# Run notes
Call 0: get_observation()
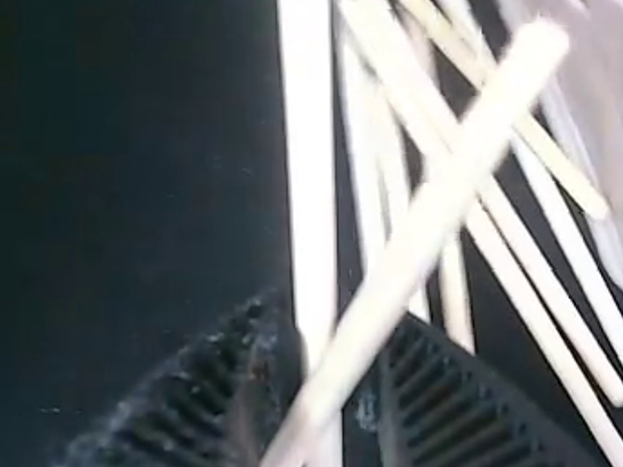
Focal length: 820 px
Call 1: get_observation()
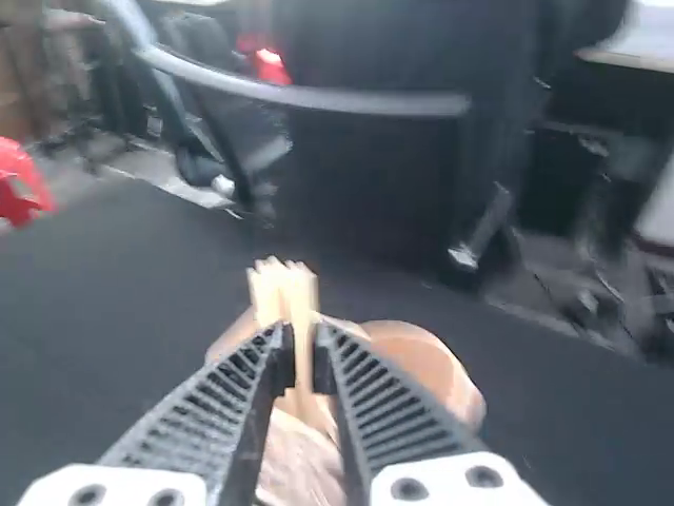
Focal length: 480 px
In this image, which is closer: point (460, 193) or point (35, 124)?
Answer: Point (460, 193)
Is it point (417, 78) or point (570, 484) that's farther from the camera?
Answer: Point (417, 78)
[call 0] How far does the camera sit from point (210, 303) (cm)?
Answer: About 19.8 centimeters
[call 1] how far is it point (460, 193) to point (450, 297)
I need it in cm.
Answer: About 13.3 centimeters
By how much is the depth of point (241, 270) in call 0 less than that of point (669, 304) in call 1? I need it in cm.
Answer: 95.9 centimeters
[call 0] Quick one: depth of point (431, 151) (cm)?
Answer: About 19.6 centimeters
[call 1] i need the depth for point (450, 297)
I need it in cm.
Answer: About 50.3 centimeters
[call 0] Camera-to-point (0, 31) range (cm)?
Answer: About 18.5 centimeters
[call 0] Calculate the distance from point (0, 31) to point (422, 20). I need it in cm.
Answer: About 9.4 centimeters
